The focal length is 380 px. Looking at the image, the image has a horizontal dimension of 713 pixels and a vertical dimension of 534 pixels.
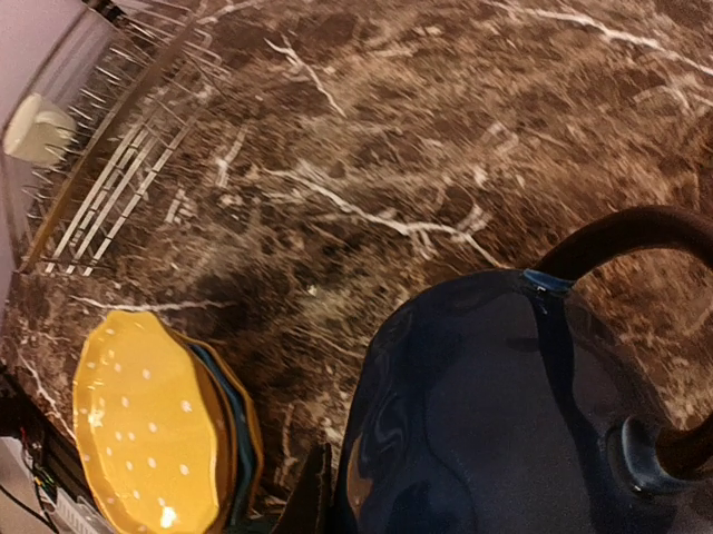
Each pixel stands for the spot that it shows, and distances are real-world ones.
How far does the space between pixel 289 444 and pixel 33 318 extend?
1.515 ft

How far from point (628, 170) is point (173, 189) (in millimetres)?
422

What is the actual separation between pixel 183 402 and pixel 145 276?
181 millimetres

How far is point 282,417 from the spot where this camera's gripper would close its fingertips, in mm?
199

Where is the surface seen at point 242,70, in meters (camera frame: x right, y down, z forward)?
(-0.117, -0.223, 0.381)

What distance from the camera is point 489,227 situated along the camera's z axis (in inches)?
10.05

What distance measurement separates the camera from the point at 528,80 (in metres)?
0.267

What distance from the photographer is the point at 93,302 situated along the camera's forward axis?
38.5 cm

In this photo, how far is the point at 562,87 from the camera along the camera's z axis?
0.255 m

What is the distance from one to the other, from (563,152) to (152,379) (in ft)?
1.149

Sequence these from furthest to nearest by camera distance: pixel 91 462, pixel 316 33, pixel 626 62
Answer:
pixel 316 33 > pixel 91 462 > pixel 626 62

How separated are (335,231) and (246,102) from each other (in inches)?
7.34

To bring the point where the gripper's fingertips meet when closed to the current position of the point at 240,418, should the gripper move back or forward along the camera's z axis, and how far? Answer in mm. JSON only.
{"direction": "forward", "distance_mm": 154}

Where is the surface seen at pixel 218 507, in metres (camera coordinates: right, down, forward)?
(-0.078, 0.147, 0.193)

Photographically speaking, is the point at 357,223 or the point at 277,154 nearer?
the point at 357,223

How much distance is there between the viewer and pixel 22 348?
1.442 feet

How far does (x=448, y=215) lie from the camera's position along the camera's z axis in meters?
0.267

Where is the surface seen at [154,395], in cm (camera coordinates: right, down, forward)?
(-14.1, 9.4, 24.7)

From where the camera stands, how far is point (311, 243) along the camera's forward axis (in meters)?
0.300

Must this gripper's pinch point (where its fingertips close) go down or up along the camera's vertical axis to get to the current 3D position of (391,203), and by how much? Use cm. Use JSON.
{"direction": "up", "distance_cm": 10.1}

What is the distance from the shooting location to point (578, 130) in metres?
0.245

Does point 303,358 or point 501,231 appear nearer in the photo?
point 501,231

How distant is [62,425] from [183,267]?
0.965ft

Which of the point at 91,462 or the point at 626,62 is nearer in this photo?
the point at 626,62

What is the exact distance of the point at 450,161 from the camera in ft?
0.903

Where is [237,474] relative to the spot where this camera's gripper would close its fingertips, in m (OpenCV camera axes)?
(-0.074, 0.088, 0.132)

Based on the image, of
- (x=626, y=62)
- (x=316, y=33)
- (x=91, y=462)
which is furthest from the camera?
(x=316, y=33)
